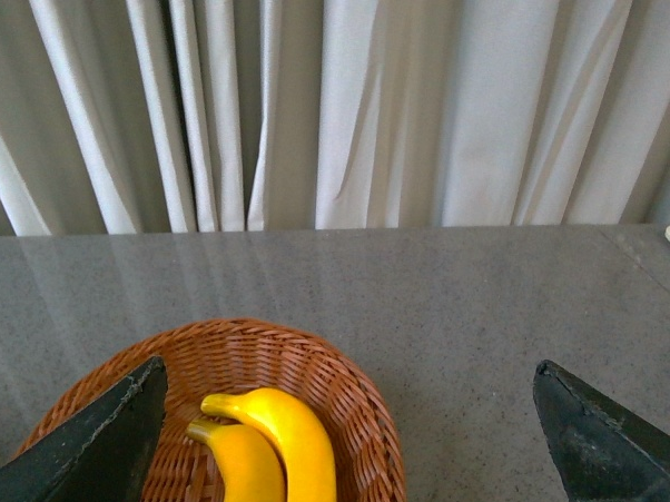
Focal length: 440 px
From the tips of the fingers, how far is it to the basket at [325, 368]? 9.7 in
